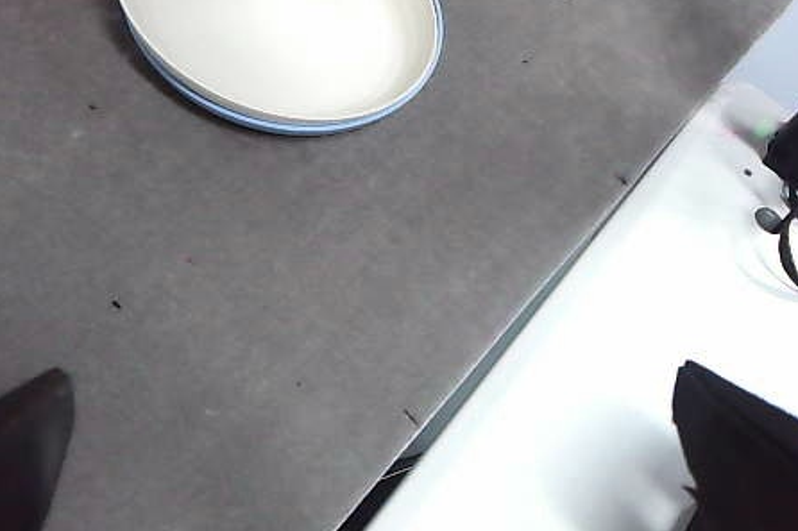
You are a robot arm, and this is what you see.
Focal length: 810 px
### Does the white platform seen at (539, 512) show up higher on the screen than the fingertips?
No.

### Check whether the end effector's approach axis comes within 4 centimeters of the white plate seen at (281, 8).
No.

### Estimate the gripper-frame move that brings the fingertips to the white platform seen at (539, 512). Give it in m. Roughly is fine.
You'd move 0.08 meters right, 0.22 meters down and 0.22 meters forward.

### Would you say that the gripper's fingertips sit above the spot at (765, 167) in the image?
No.

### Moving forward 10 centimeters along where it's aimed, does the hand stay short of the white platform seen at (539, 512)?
Yes.

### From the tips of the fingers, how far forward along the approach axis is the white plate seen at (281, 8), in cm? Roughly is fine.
I'd say 43 centimeters.

